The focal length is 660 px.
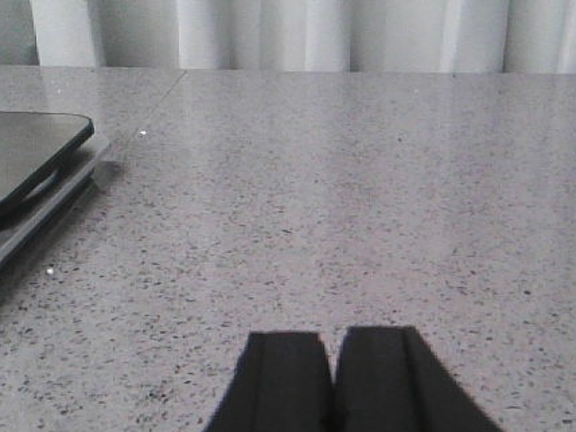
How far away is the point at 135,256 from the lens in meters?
0.337

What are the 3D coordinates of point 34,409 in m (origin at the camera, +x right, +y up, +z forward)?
(-0.089, -0.068, 0.240)

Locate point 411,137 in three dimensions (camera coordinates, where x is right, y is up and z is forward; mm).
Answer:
(93, 59, 496)

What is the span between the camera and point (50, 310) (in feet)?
0.968

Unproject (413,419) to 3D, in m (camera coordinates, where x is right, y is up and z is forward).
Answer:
(0.016, -0.026, 0.086)

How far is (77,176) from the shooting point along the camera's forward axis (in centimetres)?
37.6

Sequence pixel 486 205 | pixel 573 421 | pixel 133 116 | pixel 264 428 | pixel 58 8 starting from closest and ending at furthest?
pixel 264 428 → pixel 573 421 → pixel 486 205 → pixel 133 116 → pixel 58 8

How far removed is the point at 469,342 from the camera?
0.885 feet

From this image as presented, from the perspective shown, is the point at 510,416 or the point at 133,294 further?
the point at 133,294

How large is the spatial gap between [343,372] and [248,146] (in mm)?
394

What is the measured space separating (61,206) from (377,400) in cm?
32.1

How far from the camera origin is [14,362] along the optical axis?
10.37 inches

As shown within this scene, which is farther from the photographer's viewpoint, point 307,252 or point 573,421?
point 307,252

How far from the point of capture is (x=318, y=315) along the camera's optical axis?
288mm

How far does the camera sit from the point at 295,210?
1.260ft

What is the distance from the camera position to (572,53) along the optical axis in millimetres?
671

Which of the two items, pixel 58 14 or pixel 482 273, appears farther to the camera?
pixel 58 14

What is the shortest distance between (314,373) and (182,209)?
0.298 metres

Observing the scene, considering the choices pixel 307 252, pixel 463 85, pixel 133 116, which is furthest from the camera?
pixel 463 85

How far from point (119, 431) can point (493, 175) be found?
0.292 metres

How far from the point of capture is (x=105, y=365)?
26.1cm

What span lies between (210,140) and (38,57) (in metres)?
0.352

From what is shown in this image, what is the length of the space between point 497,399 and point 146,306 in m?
0.152
